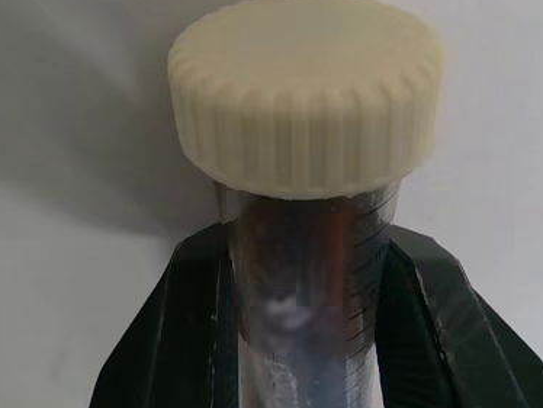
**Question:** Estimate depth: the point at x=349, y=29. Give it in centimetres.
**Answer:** It's about 7.1 cm away.

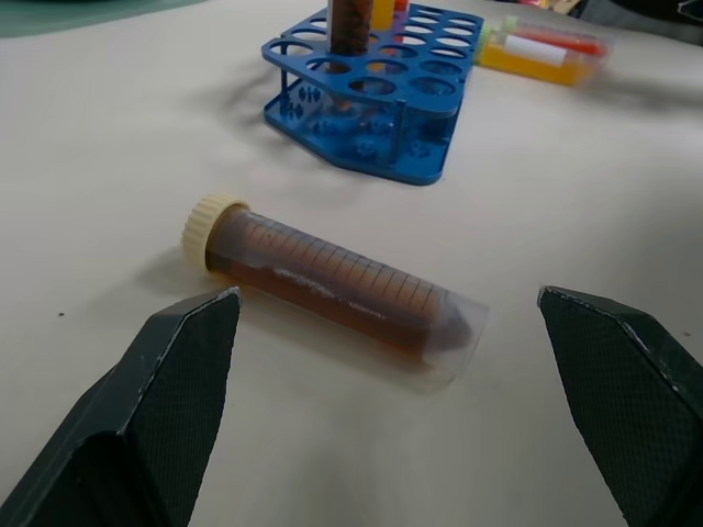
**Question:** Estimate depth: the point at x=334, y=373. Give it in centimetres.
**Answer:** It's about 15.5 cm away.

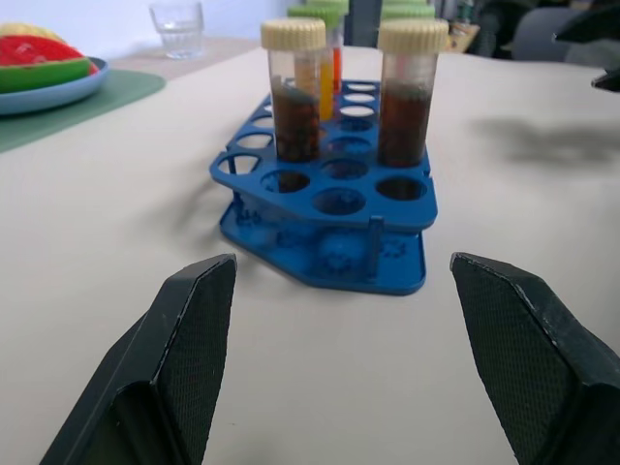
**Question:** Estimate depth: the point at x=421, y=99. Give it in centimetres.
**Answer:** It's about 20.4 cm away.

